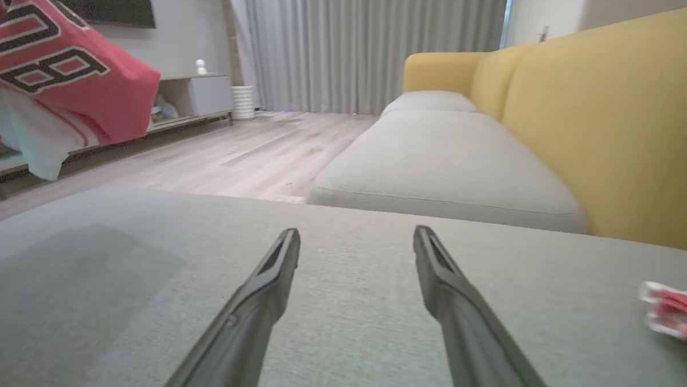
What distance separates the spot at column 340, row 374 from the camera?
171 millimeters.
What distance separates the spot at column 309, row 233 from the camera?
332 millimeters.
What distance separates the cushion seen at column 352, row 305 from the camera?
223 millimeters.
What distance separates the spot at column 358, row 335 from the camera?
197 millimeters.
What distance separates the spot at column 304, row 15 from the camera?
3459 millimeters.
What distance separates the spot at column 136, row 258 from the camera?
293 millimeters.
